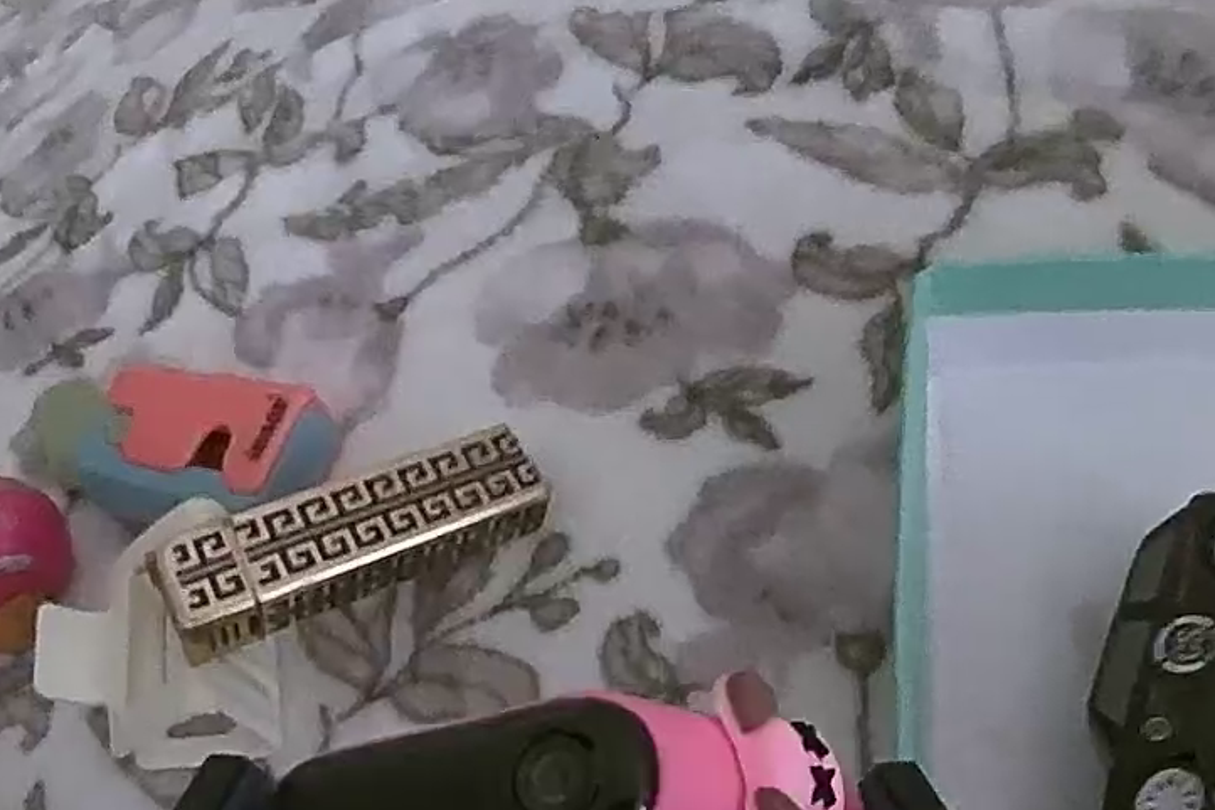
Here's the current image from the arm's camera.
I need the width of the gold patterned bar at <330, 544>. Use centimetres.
2.3 cm
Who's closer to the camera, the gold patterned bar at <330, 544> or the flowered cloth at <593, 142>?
the gold patterned bar
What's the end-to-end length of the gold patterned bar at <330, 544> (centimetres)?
7.9 cm
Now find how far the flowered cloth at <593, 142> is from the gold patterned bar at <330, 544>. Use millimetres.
144 mm
